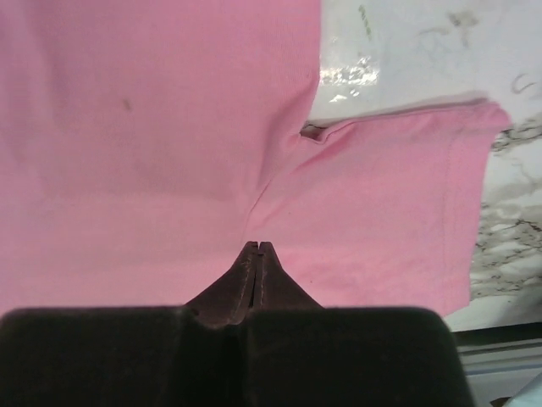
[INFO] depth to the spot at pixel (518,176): 7.6 inches
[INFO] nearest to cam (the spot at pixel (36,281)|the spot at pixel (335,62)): the spot at pixel (335,62)
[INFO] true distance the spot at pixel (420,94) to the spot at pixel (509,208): 4.5 inches
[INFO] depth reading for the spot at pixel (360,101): 5.9 inches
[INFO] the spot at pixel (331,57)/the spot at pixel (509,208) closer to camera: the spot at pixel (331,57)
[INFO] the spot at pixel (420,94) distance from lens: 6.0 inches
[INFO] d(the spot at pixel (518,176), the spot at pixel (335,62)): 5.4 inches
